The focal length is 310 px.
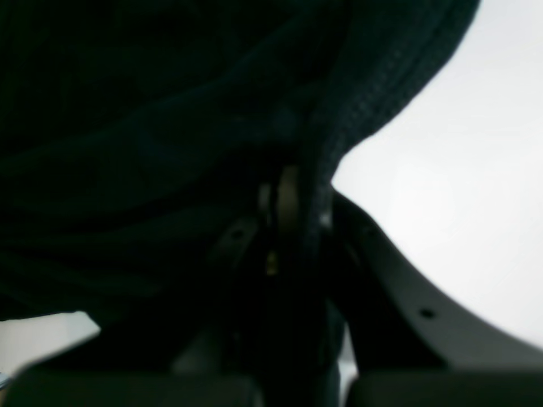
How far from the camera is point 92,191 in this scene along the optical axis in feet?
0.580

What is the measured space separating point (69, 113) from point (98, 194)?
51 millimetres

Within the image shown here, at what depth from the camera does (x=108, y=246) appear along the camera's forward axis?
17.6cm

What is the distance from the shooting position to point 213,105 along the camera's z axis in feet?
0.502

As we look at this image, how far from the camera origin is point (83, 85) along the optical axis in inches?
7.15

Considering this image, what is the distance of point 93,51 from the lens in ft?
0.590

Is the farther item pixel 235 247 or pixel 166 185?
pixel 166 185

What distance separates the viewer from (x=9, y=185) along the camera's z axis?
7.64 inches

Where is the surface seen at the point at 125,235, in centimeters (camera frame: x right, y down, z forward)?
(-7.6, 1.7, 17.1)

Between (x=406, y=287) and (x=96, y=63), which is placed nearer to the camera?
(x=406, y=287)

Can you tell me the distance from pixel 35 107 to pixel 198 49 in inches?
4.11

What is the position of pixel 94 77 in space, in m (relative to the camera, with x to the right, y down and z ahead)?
(-0.096, -0.069, 0.180)

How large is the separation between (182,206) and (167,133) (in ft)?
0.123

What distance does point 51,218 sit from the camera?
7.35 inches

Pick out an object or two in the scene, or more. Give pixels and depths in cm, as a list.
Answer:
- t-shirt (111, 141): 16.9 cm

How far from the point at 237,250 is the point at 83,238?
136 millimetres

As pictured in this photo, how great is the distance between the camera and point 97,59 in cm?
17.9
